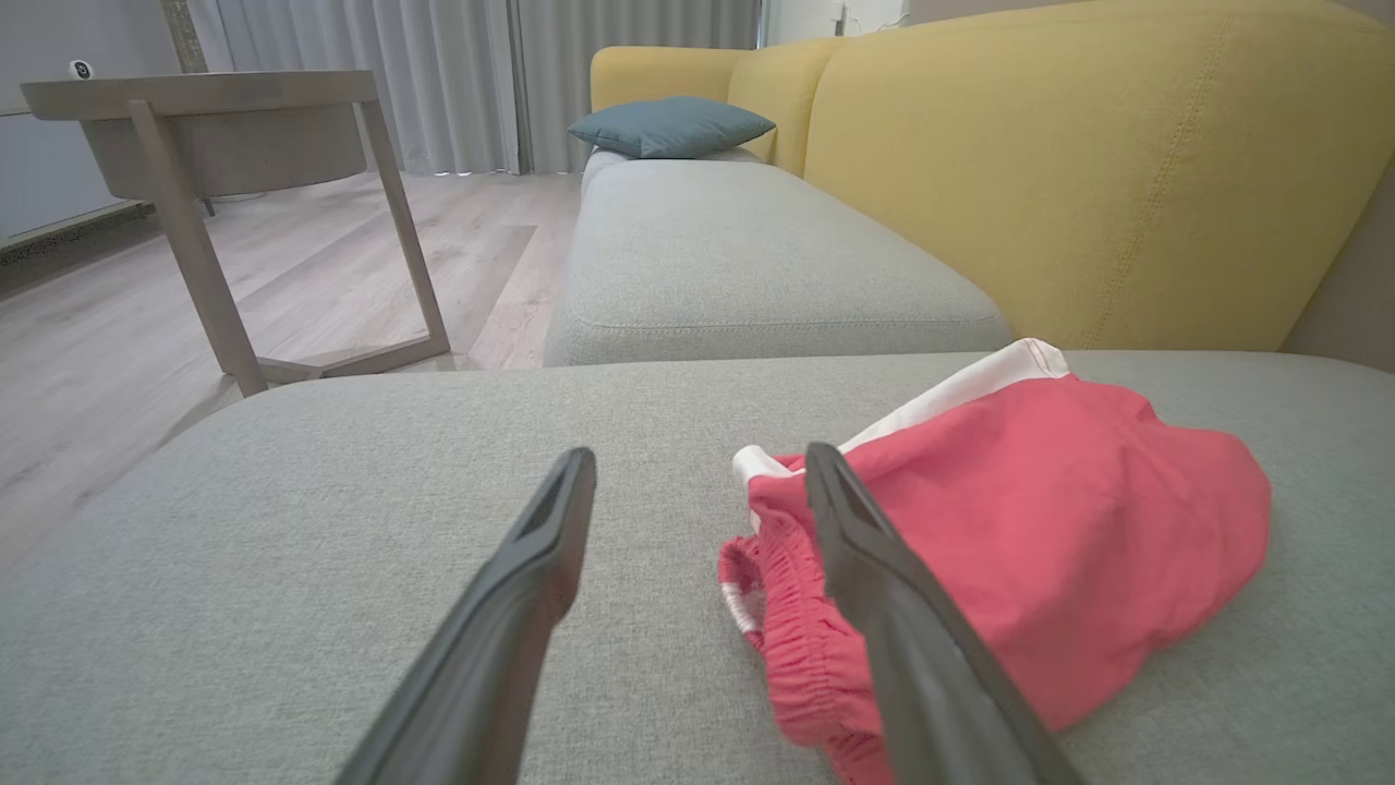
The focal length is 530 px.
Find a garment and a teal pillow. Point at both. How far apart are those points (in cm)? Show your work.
Garment: pixel (1077, 510), depth ≈ 19.2 cm
Teal pillow: pixel (684, 127), depth ≈ 151.9 cm
Difference in the image plane ≈ 88.4 cm
Depth difference = 151.9 − 19.2 = 132.7 cm
Total distance = √(difference in the image plane² + depth difference²) = √(88.4² + 132.7²) = 159.4 cm
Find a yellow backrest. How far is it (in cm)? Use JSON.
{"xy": [1120, 151], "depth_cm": 53.0}
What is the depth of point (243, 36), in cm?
280.8
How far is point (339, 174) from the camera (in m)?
0.848
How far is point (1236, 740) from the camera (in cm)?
17.1
